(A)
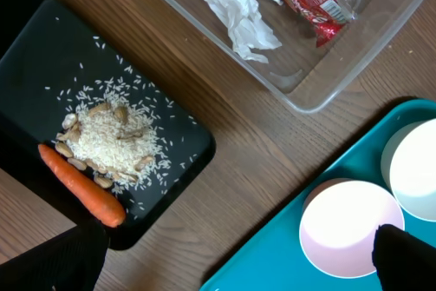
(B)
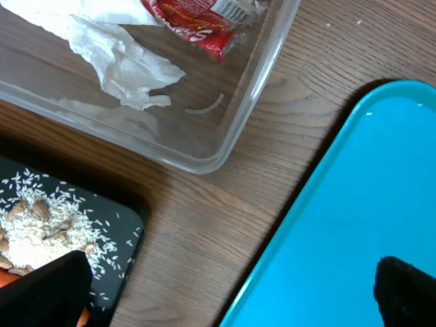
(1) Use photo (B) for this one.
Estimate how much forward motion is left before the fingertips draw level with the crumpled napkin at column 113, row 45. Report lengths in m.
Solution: 0.168 m
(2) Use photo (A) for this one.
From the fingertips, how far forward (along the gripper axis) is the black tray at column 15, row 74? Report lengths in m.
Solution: 0.250 m
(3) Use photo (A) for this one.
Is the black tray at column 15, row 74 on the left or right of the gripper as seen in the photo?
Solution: Left
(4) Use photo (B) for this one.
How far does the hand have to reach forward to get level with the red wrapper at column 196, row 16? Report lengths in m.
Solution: 0.177 m
